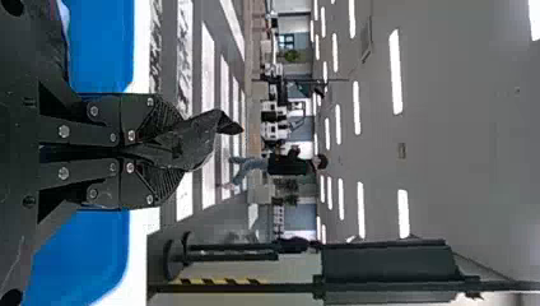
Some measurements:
Query: Check which of the surface at 475,98 and the surface at 524,152 is farther from the camera. Use a full sentence.
Result: Of the surface at 475,98 and the surface at 524,152, the more remote from the camera is the surface at 475,98.
Query: Check which of the surface at 482,135 and the surface at 87,269 is farther from the camera. Use a full sentence.
Result: Of the surface at 482,135 and the surface at 87,269, the more remote from the camera is the surface at 482,135.
Query: Check which of the surface at 190,277 and the surface at 60,272 is farther from the camera. Use a full sentence.
Result: Of the surface at 190,277 and the surface at 60,272, the more remote from the camera is the surface at 190,277.
Query: From the surface at 395,93, how far is the surface at 524,152? Use a full sentence.
Result: Between the surface at 395,93 and the surface at 524,152, the distance is 2.35 m.
